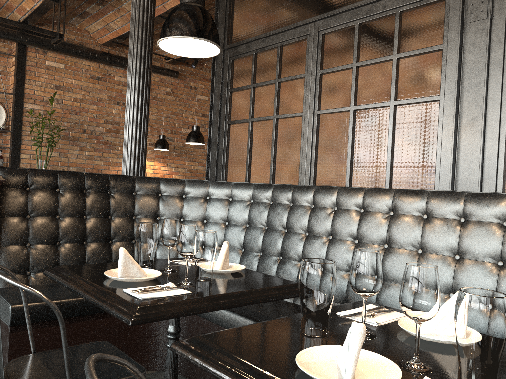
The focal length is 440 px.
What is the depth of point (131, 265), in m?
1.767
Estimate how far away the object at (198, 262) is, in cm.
229.2
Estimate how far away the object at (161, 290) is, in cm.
163.7
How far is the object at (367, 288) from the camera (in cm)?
126.4
